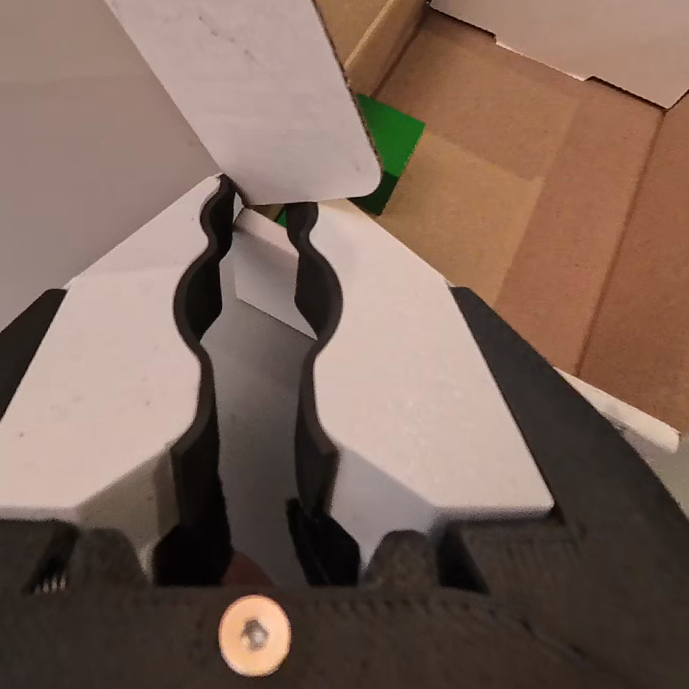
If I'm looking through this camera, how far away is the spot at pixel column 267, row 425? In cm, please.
17.2
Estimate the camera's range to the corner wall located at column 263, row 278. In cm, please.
15.3
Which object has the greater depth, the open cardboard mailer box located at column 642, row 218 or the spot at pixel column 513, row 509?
open cardboard mailer box located at column 642, row 218
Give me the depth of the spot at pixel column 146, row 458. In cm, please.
6.9
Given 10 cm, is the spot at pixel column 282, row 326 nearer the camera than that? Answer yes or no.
no
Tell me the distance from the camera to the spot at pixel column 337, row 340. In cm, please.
8.6
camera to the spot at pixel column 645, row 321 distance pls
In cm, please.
17.1
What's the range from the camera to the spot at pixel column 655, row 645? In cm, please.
6.3
